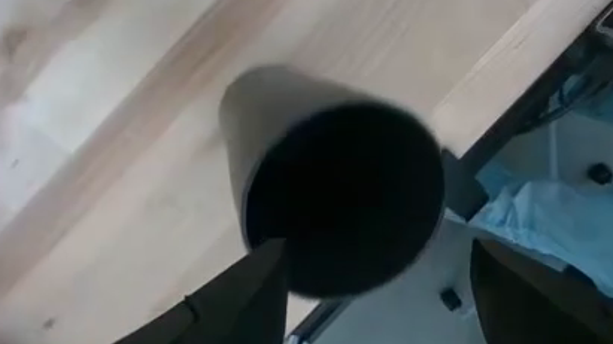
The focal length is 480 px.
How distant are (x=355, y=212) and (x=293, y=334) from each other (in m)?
0.160

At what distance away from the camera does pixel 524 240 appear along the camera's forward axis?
88.3cm

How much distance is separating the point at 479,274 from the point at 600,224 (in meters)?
0.755

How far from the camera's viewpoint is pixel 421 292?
1487mm

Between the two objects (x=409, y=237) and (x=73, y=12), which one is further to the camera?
(x=73, y=12)

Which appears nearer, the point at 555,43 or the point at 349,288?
the point at 349,288

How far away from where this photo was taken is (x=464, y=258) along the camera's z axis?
4.857 feet

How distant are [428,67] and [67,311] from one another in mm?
262

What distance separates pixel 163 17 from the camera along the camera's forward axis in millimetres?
249

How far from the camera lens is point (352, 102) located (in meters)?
0.149

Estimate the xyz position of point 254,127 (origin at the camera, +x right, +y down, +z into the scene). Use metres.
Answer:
(-0.018, -0.016, 0.173)

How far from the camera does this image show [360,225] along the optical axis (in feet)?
0.688

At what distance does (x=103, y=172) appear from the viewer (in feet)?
0.879

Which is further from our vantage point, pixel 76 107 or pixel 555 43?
pixel 555 43

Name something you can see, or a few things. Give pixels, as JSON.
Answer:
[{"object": "tall black cup", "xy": [334, 182]}]

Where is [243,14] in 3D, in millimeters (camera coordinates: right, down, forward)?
(-33, -83, 258)

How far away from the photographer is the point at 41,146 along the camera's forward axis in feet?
0.838

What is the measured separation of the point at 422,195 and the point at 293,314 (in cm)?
18.7
